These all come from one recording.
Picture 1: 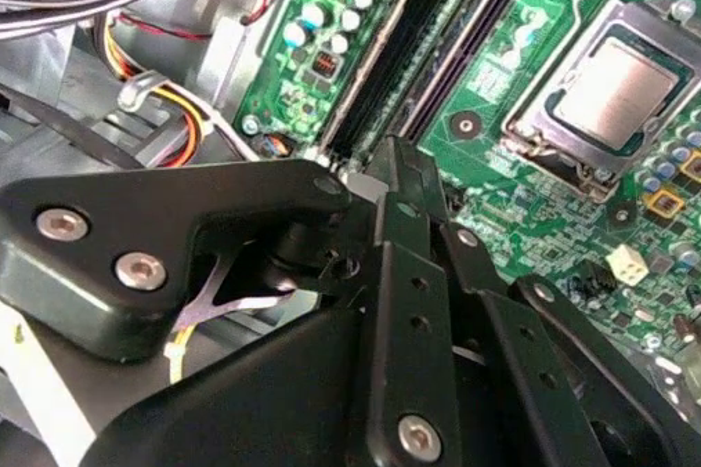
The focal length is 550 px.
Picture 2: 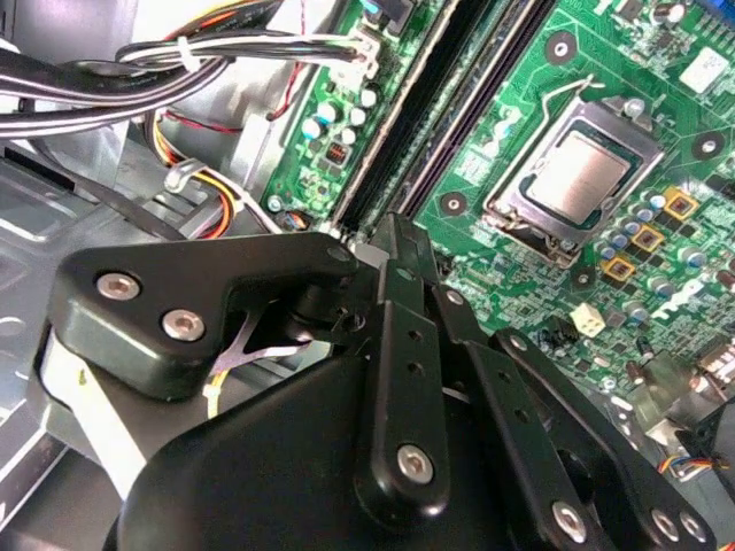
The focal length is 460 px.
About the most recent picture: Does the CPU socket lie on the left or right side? right
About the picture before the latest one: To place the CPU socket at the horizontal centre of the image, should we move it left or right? left
